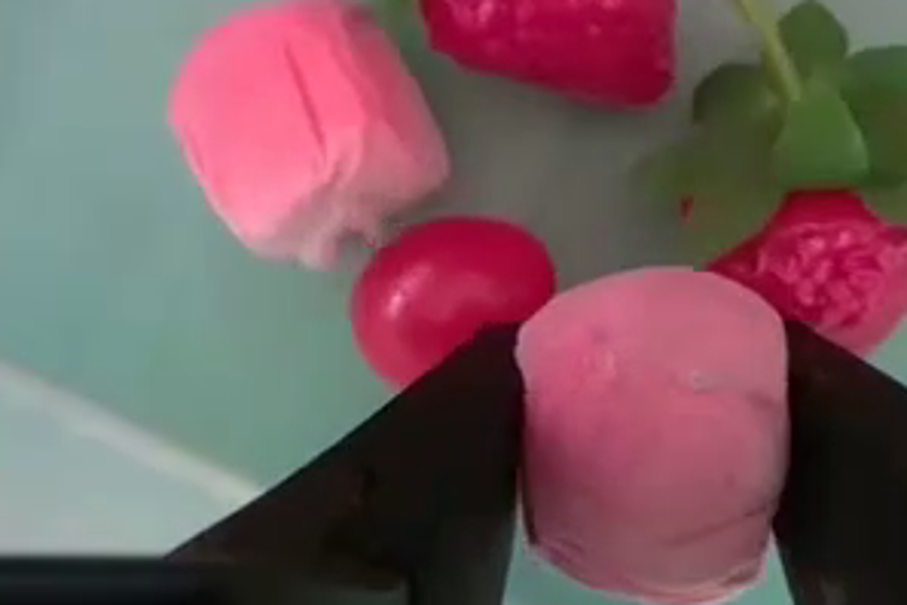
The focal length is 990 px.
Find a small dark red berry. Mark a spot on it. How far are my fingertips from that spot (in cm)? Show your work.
Where the fingertips would meet: at (647, 371), depth ≈ 11.0 cm
Small dark red berry: at (450, 291), depth ≈ 11.3 cm
Ahead = object depth - fingertip depth = 11.3 - 11.0 = 0.3 cm
Right of the fingertips ≈ -2.2 cm
Down from the fingertips ≈ -0.8 cm
Total distance = sqrt(ahead^2 + right^2 + down^2) = sqrt(0.3^2 + (-2.2)^2 + (-0.8)^2) = 2.4 cm
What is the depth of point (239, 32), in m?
0.112
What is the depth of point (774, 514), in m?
0.094
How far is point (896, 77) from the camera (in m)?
0.117
